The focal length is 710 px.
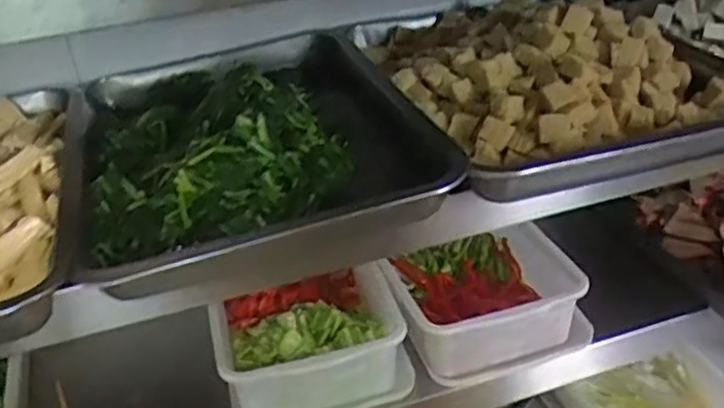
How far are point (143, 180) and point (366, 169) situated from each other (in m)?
0.178

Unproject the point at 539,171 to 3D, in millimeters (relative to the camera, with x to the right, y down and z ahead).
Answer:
(132, -24, 531)

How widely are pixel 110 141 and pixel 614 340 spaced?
547 mm

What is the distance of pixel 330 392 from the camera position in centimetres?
67.4

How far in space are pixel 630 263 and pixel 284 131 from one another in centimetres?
42.2

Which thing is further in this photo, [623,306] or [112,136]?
[623,306]

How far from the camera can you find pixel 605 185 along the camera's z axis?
62.7cm

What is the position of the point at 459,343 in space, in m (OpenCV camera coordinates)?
(0.093, 0.134, 0.684)

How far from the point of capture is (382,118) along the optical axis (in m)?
0.631

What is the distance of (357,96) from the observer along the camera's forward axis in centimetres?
68.2

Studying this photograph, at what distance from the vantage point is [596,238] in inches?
29.48

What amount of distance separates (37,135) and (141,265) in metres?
0.272

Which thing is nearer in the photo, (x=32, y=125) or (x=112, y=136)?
(x=112, y=136)

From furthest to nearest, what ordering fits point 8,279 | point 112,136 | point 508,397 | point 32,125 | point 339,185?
point 508,397
point 32,125
point 112,136
point 339,185
point 8,279

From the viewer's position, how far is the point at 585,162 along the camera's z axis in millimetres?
553

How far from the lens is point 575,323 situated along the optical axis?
0.729m

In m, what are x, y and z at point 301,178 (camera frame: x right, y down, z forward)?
(-0.047, -0.020, 0.552)

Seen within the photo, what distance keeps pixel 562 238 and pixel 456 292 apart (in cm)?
12.5

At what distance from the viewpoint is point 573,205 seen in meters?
0.648

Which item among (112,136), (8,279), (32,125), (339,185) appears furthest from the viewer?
(32,125)

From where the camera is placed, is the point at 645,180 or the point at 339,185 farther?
the point at 645,180

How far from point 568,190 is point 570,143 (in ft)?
0.130

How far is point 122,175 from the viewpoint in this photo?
1.815 feet
